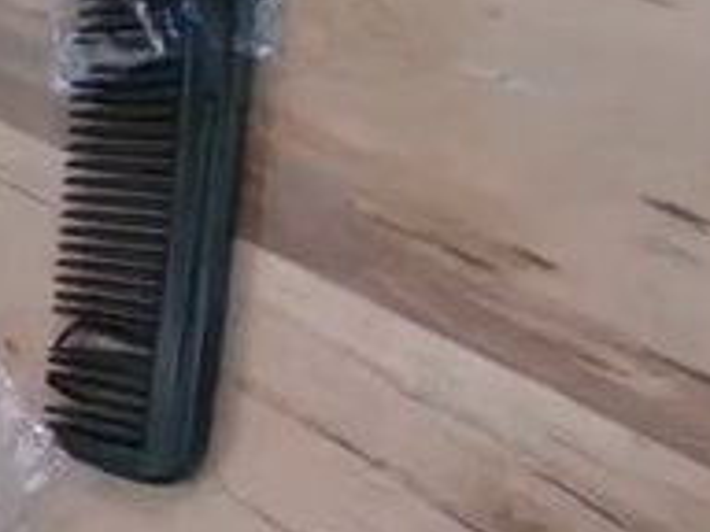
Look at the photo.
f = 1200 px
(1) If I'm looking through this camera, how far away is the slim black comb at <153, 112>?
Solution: 6.4 inches
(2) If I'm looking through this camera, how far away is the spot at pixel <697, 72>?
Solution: 5.2 inches
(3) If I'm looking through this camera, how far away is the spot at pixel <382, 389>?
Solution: 5.8 inches
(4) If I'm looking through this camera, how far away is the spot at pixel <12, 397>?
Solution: 6.9 inches
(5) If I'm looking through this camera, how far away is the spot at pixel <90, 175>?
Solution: 6.6 inches
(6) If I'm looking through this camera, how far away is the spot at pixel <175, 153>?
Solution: 6.3 inches
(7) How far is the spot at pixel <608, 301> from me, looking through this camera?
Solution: 5.3 inches
